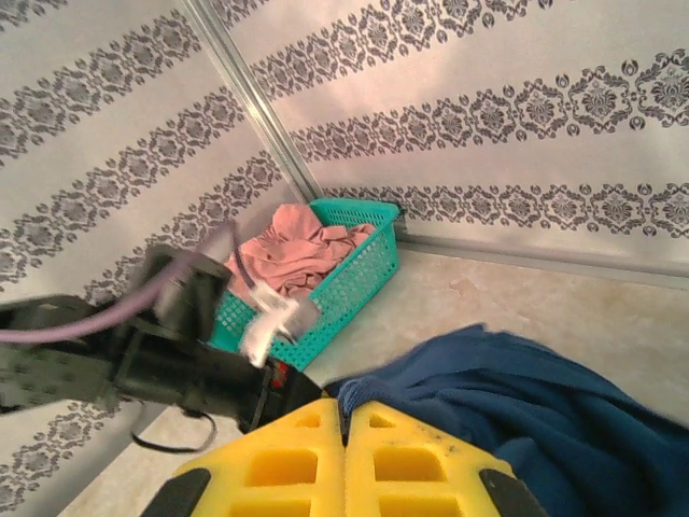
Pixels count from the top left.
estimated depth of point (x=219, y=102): 77 centimetres
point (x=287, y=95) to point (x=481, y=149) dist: 37 centimetres
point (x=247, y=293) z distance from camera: 77 centimetres
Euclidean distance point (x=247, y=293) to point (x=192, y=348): 43 centimetres
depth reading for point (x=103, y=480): 66 centimetres
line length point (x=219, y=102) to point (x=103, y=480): 66 centimetres
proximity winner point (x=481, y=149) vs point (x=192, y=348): Point (x=192, y=348)
